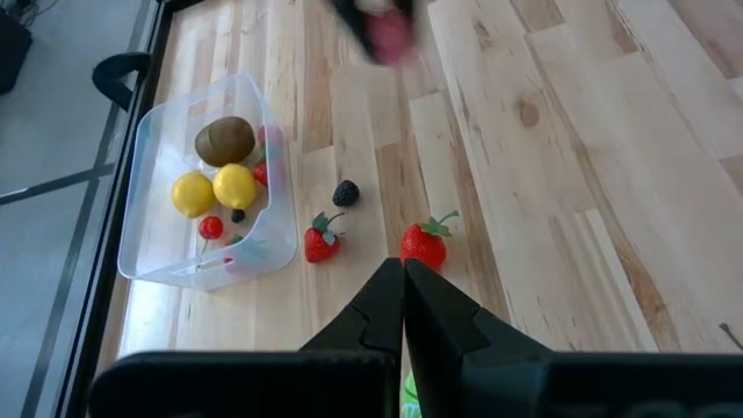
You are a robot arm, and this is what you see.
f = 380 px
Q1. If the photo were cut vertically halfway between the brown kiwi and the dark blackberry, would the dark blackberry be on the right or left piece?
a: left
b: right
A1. b

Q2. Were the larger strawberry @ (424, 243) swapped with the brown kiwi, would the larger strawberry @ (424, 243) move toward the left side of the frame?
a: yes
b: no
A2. a

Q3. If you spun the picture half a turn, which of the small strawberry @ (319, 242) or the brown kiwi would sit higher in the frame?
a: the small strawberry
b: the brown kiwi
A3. a

